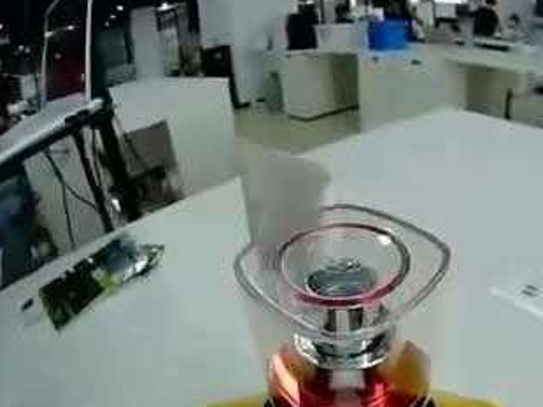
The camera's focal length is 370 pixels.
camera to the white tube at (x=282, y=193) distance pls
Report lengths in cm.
I'd estimate 14.0 centimetres.
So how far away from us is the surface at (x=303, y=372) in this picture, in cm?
Somewhere near 8.5 centimetres.
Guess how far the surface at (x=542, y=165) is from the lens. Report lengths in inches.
Roughly 19.8 inches from the viewpoint.
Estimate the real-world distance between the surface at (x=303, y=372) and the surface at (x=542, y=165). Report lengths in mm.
About 621 millimetres, straight-line.
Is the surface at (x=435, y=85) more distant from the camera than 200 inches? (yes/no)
No
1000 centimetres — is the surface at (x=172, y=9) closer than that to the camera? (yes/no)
Yes
